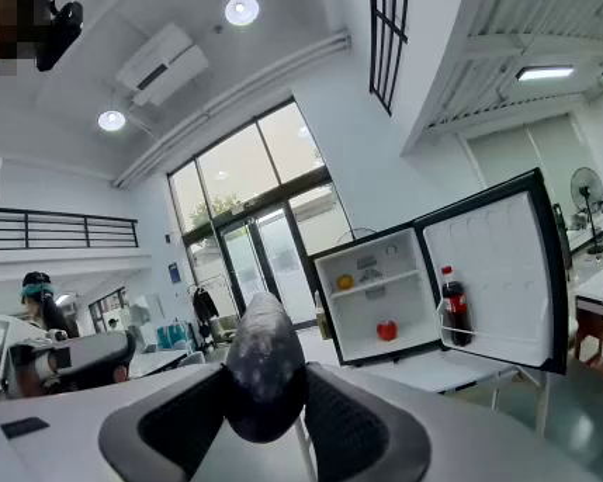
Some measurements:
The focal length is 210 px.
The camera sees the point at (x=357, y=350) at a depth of 0.79 m.
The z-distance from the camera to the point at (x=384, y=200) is 3.35 m.
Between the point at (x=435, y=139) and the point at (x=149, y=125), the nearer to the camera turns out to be the point at (x=435, y=139).
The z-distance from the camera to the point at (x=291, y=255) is 3.95 m.
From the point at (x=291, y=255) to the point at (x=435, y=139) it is 3.18 m.
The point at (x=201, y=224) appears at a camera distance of 4.34 m.
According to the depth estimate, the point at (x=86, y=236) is 3.02 m from the camera.
